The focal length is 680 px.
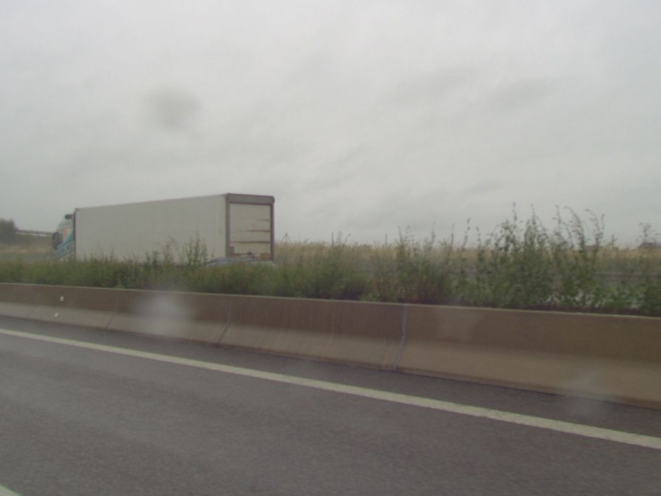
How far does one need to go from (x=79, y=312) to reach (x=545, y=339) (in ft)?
33.5

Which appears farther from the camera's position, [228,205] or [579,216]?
[228,205]

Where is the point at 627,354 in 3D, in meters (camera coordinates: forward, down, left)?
(6.44, 0.99, -2.86)

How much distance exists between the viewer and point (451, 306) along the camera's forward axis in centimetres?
895

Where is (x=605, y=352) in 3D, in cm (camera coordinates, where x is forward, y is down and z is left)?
(662, 100, -272)

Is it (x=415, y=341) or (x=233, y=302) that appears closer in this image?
(x=415, y=341)

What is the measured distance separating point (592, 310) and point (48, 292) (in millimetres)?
11844

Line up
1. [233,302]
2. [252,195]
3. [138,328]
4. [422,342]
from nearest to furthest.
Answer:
[422,342] → [233,302] → [138,328] → [252,195]

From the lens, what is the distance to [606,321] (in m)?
6.62

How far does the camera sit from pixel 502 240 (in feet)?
29.6

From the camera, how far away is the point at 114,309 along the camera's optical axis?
1332 centimetres

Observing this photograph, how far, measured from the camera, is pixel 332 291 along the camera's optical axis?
10.5 metres

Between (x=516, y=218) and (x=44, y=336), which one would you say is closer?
(x=516, y=218)

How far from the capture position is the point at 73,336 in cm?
1304

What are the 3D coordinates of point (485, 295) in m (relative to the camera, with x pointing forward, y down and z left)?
(8.66, 0.59, -1.99)

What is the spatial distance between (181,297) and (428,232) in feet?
15.4

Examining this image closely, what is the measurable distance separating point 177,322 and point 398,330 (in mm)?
4700

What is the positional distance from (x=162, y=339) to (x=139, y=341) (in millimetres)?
746

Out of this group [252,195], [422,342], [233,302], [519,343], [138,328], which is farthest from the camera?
[252,195]

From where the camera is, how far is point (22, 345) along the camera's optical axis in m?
11.8

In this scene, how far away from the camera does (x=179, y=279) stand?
1352cm

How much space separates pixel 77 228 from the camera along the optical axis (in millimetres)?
38581

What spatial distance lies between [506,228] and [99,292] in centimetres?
865
